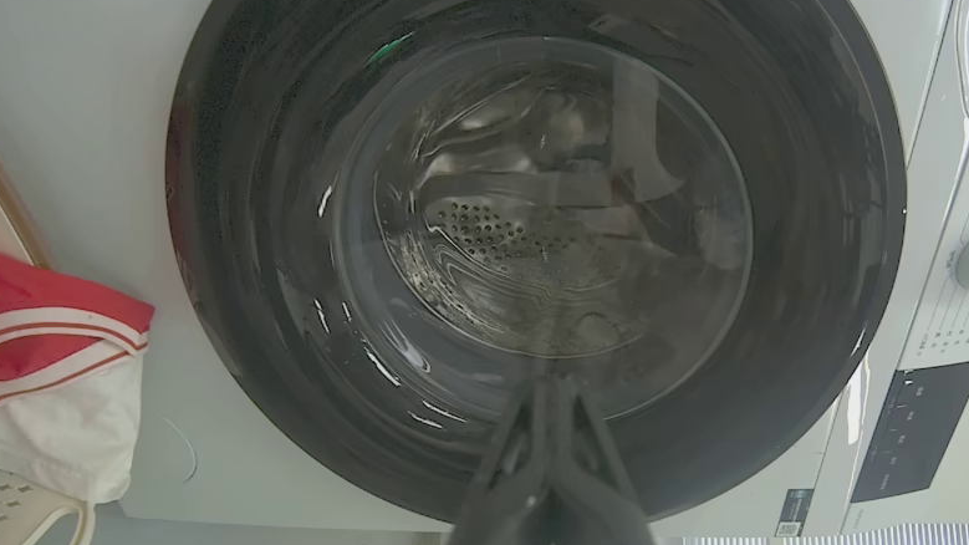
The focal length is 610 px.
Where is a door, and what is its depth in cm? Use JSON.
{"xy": [281, 108], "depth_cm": 37.8}
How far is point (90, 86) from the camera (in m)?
0.400
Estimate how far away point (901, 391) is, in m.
0.516
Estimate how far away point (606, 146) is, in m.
0.441
